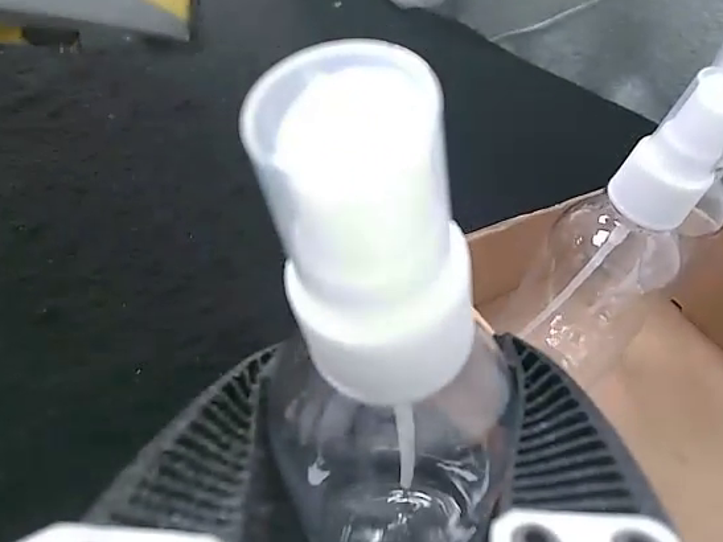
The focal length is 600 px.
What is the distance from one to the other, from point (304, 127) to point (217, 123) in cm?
27.6

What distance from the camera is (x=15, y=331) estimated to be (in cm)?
23.0

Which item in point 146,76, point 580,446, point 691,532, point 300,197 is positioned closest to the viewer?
point 300,197

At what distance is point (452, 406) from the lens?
9.8 cm

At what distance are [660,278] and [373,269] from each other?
0.134 meters

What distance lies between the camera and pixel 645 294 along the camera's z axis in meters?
0.180

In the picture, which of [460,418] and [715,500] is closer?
[460,418]

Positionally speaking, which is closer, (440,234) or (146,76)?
(440,234)

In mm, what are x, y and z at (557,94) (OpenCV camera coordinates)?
(134, -121, 405)

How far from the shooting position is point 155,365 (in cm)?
22.8

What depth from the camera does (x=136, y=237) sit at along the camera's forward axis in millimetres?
268

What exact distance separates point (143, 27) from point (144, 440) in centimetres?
14.2

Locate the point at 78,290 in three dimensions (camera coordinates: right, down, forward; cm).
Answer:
(-11.3, 0.8, 24.5)

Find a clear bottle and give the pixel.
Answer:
(386, 393)

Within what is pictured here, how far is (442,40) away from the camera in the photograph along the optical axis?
43.1 cm

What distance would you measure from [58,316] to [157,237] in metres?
0.053

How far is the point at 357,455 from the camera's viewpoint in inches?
4.00

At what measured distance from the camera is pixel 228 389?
4.51 inches
